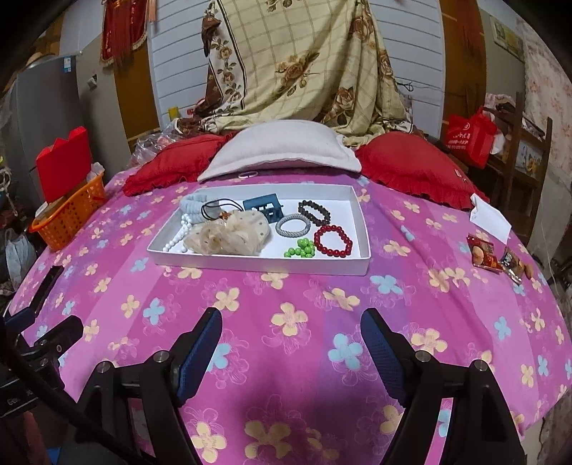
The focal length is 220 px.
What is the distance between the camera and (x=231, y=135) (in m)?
0.611

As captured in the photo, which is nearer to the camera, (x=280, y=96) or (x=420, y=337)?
(x=420, y=337)

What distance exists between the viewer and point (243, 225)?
0.997 ft

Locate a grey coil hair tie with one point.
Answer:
(293, 225)

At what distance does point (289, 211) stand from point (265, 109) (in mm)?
790

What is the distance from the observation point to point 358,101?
0.837 meters

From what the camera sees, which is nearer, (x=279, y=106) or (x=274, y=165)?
(x=274, y=165)

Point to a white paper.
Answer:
(490,218)

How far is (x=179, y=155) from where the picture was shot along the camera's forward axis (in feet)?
1.924

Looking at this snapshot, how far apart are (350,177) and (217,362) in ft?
1.571

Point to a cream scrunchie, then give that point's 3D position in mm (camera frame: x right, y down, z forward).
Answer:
(229, 236), at (-81, -24, 296)

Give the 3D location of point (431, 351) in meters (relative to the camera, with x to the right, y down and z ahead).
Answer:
(0.160, 0.108, 0.191)

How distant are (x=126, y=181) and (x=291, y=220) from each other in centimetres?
69.2

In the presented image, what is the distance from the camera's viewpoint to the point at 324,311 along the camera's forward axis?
24.5 centimetres

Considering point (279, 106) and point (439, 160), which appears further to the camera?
point (279, 106)

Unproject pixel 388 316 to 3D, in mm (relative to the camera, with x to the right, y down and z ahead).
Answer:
(118, 74, 234)

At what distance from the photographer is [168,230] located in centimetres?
36.6

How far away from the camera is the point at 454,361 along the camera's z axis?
0.174 metres

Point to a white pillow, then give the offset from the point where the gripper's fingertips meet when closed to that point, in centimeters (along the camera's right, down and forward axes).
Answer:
(282, 150), offset (-1.4, -29.6, 38.2)

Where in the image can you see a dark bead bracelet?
(315, 213)

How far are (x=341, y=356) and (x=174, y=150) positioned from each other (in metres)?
0.735

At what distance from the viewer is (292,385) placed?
187mm

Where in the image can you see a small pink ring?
(247, 174)
